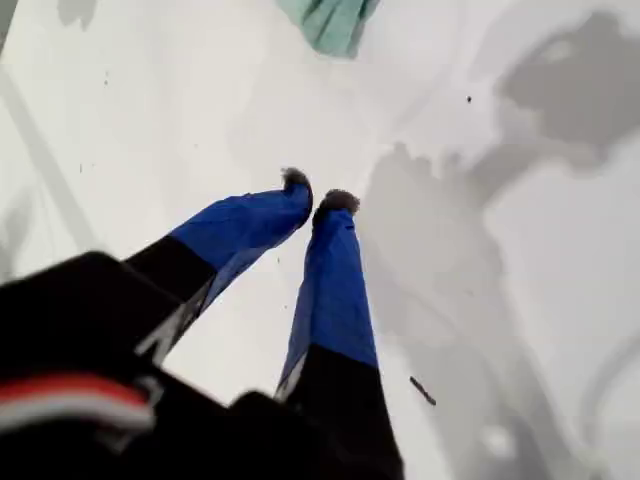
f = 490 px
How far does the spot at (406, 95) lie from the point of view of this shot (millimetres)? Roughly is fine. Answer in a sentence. It's about 222 mm away.
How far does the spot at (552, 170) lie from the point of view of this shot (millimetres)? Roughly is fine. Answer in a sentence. It's about 193 mm away.
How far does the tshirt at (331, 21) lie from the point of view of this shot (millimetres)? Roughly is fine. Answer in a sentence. It's about 235 mm away.
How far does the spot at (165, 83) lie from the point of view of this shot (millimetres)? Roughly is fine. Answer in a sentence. It's about 327 mm away.
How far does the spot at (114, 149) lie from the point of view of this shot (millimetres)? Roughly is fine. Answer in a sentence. It's about 382 mm away.
